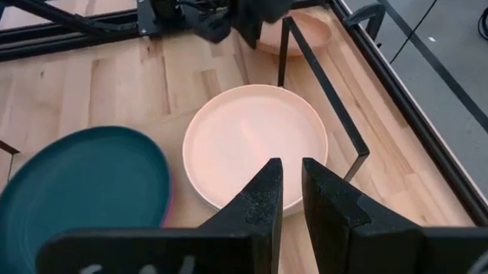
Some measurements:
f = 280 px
Question: Is the dark teal plate seen at (92, 183) right of the gripper or left of it?
A: right B: left
Answer: B

Question: Would the jaws have to travel up or down in the wrist-cam image to be aimed directly at the dark teal plate seen at (92, 183)?
A: up B: down
Answer: B

Question: Sideways adjustment for the terracotta plate seen at (257, 124)?
A: 2.8 cm to the right B: 2.8 cm to the left
Answer: B

Question: How far in front of the end effector tip, along its axis, is the dark teal plate seen at (92, 183)?
A: 20.5 cm B: 13.5 cm
Answer: A

